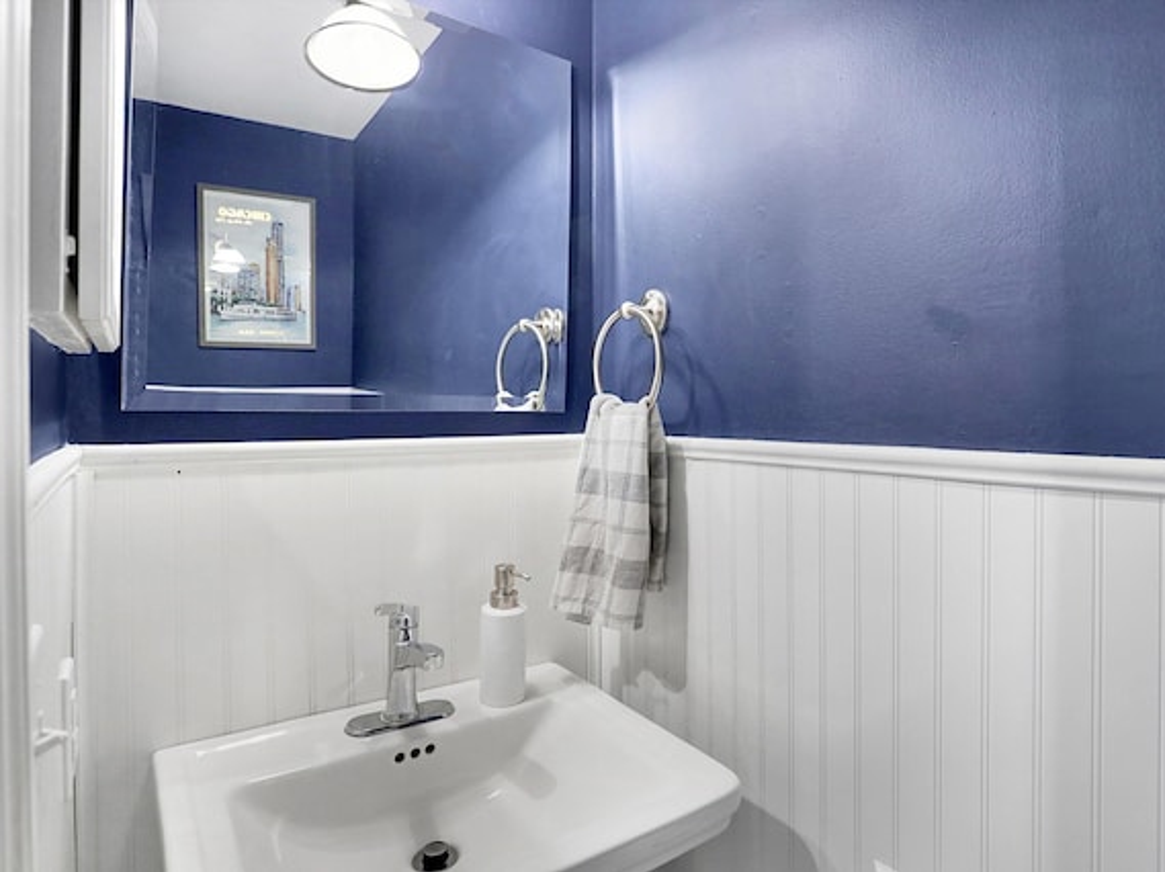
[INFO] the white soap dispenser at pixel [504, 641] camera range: 1.155m.
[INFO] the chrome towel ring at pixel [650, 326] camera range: 1.209m.
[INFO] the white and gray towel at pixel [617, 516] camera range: 1.183m.
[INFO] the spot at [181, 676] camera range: 1.040m.
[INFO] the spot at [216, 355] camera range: 1.080m.
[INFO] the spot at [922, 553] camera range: 0.929m.
